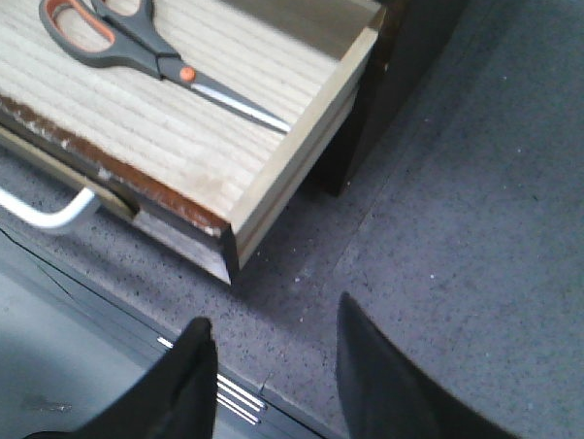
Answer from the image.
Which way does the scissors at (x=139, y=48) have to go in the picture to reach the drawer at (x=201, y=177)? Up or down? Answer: down
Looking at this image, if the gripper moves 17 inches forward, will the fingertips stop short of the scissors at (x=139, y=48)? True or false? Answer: False
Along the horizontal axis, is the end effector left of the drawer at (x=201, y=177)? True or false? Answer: False
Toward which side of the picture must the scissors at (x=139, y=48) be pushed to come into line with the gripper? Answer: right
